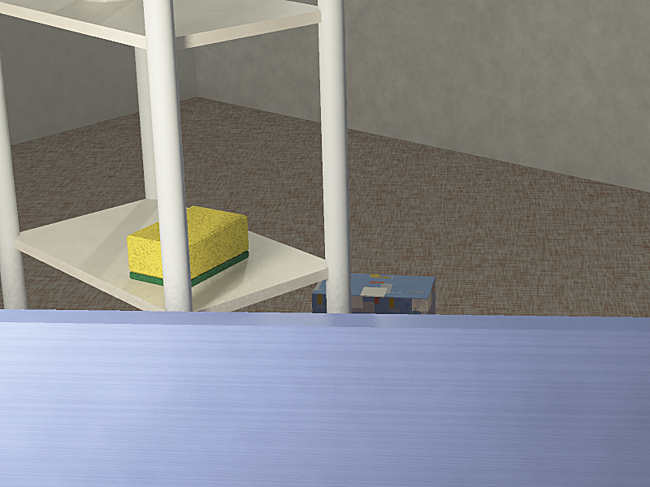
Operator: How far does the sponge at column 206, row 245 lie from the point of view of this shot? [m] Leave out the unit.
Robot: 1.158
Operator: Looking at this photo, is the surface at column 342, row 101 farther from the camera than the surface at column 359, row 311? Write 1 for yes and 0 for no.
Robot: 0
Operator: Range to the surface at column 43, row 253? [m] Leave out the unit.
Robot: 1.241
Operator: How far off is the surface at column 342, row 459 from the sponge at column 206, row 245? [m] Leave out the unit.
Robot: 0.359
